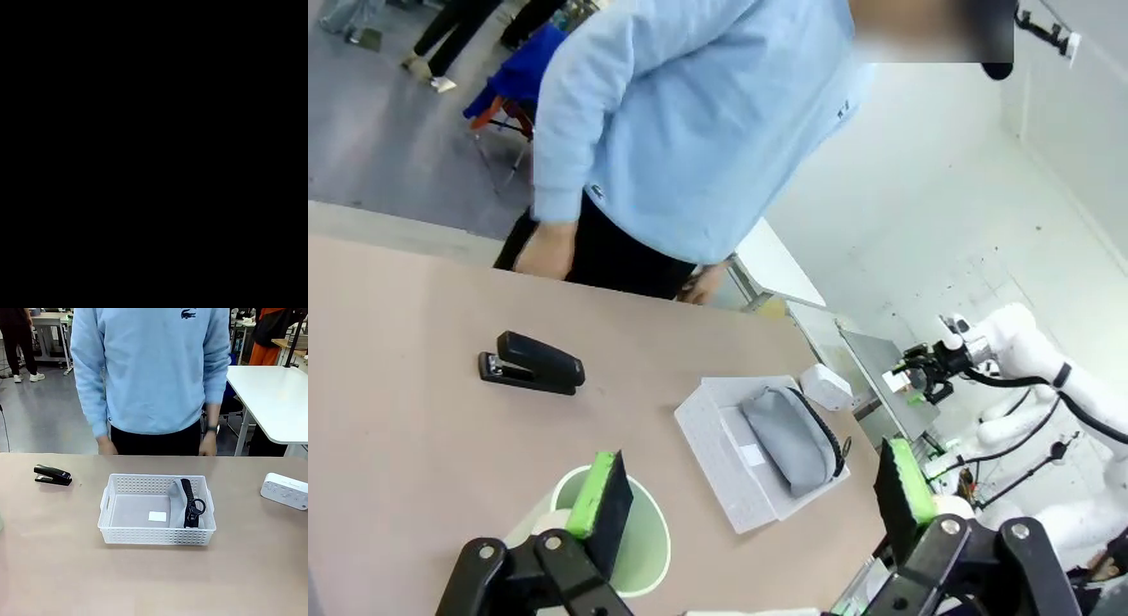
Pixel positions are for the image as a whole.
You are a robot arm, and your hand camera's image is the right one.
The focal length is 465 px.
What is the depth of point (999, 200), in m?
2.88
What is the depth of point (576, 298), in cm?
64.7
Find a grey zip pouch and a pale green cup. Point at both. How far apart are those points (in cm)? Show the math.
Grey zip pouch: pixel (785, 438), depth ~ 74.0 cm
Pale green cup: pixel (644, 545), depth ~ 28.8 cm
Difference in the image plane ~ 16.6 cm
Depth difference = 74.0 - 28.8 = 45.2 cm
Total distance = sqrt(difference in the image plane**2 + depth difference**2) = sqrt(16.6**2 + 45.2**2) = 48.2 cm
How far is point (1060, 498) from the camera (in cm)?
236.6
